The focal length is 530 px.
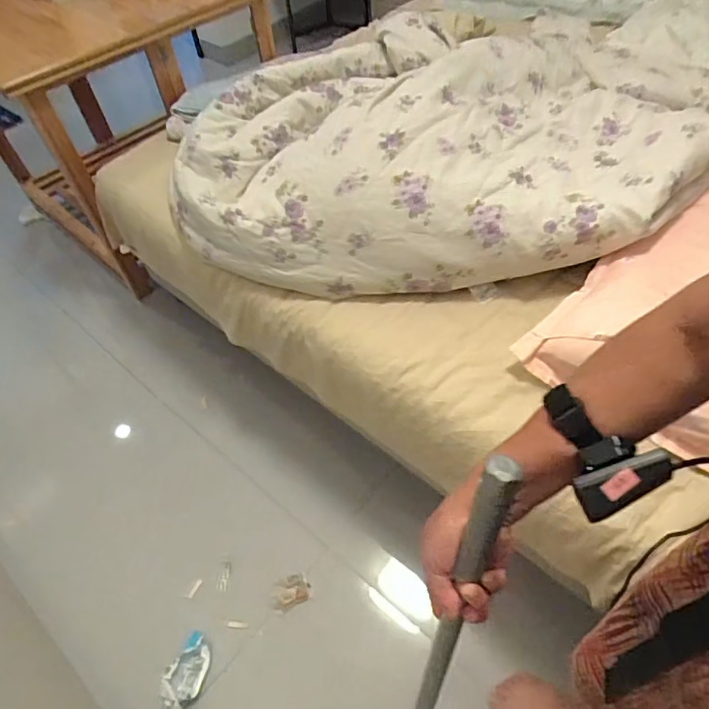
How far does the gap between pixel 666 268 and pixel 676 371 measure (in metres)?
0.58

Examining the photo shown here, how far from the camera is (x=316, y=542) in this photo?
1.33 meters

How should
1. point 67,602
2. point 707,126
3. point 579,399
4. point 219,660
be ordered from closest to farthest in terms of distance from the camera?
1. point 579,399
2. point 707,126
3. point 219,660
4. point 67,602

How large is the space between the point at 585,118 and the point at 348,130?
516mm

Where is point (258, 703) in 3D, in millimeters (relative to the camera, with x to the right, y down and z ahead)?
(-206, 748, 1153)

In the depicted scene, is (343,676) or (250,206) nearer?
(250,206)

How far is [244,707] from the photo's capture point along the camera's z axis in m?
1.14

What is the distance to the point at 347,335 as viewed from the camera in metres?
1.01

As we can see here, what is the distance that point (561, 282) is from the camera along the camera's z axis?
1.01 metres

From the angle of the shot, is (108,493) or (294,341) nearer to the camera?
(294,341)

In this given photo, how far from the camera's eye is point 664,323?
0.39m

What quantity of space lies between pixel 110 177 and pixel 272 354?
651mm

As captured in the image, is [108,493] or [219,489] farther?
[108,493]

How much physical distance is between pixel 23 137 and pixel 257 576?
2.10 metres

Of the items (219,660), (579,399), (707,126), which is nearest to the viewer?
(579,399)

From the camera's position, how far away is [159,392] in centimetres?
180.3

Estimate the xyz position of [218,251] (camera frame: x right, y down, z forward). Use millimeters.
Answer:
(-288, -218, 1118)

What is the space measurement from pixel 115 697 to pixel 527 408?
1.07 m

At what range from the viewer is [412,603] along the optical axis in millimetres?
1257

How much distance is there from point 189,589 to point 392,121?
115.2 cm

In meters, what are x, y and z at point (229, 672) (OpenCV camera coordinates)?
(-0.269, 0.686, 1.161)

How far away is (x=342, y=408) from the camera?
42.04 inches

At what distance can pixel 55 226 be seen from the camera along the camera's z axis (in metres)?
2.32
